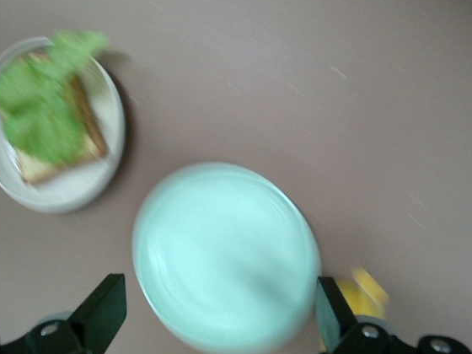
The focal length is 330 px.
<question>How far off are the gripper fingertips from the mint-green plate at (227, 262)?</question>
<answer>21.2 centimeters.</answer>
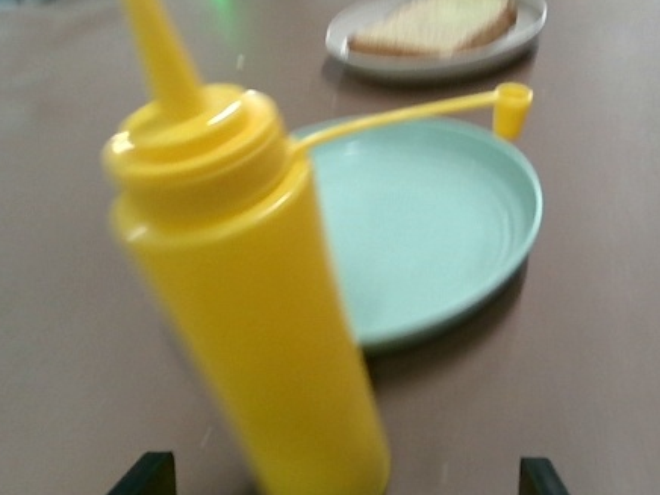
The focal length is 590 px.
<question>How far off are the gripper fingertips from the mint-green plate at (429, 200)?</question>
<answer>20.7 centimeters.</answer>
